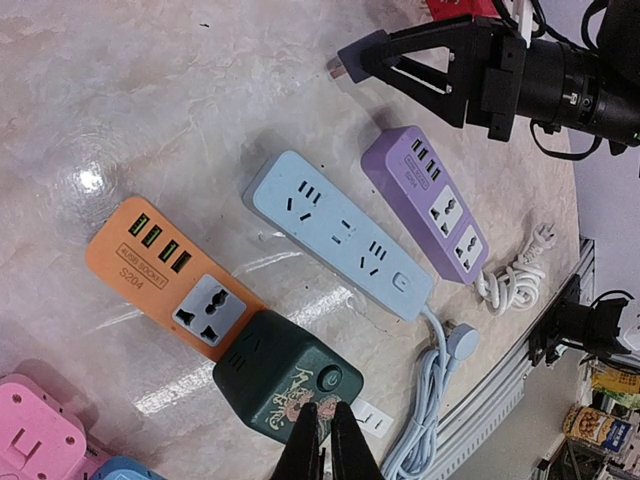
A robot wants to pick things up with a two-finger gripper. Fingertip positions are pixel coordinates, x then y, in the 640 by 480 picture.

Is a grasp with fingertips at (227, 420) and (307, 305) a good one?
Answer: Yes

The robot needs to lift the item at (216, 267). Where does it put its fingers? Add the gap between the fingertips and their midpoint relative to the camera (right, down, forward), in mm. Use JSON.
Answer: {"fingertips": [[207, 414], [319, 306]], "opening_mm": 88, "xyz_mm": [-31, 66, 183]}

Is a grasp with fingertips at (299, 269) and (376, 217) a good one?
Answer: Yes

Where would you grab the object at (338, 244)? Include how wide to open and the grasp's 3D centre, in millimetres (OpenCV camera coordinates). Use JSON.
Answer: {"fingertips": [[322, 286], [371, 213]], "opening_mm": 69, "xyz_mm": [20, 6, 269]}

